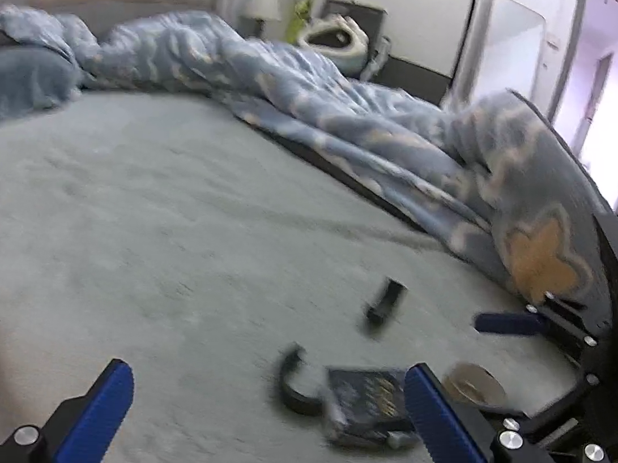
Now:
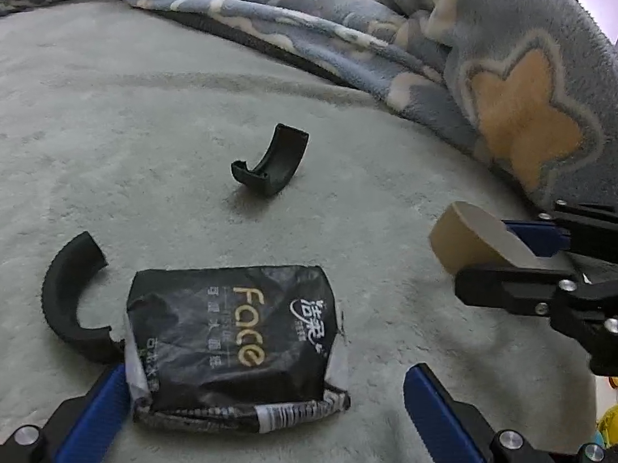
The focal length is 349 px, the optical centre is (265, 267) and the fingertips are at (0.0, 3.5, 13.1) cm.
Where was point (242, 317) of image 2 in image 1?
[383, 394]
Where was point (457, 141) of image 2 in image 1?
[494, 275]
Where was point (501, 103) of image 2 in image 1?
[526, 256]
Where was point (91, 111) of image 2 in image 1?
[250, 240]
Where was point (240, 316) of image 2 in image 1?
[383, 394]
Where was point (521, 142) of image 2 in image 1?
[537, 284]
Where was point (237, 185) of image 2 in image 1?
[364, 318]
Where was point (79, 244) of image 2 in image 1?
[293, 350]
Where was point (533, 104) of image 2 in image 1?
[547, 258]
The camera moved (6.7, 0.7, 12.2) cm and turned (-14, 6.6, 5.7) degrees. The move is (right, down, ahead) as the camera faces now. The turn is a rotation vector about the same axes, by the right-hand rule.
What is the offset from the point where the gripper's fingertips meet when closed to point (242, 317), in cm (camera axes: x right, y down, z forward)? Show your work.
Same point in image 1: (383, 394)
Lens distortion: too large to triangulate
Estimated depth ~ 11.3 cm
Right of the camera = (x - centre x) * depth / focal length = (242 - 265) * 11.3 / 349 = -0.7 cm
Down from the camera = (y - centre y) * depth / focal length = (317 - 267) * 11.3 / 349 = 1.6 cm
Offset = (right, down, depth) - fingertips = (-0.7, 1.6, 11.3) - (0.0, 3.5, 13.1) = (-0.7, -1.9, -1.8) cm
If I closed now, would that point be between the fingertips? no
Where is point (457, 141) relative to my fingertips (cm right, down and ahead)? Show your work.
Same point in image 1: (494, 275)
Lens distortion: too large to triangulate
Estimated depth ~ 26.5 cm
Right of the camera ~ 17.4 cm
Down from the camera ~ -11.4 cm
Offset = (right, down, depth) - fingertips = (17.4, -11.4, 26.5) - (0.0, 3.5, 13.1) = (17.4, -14.9, 13.4) cm
If I closed now, would that point be between the fingertips? no
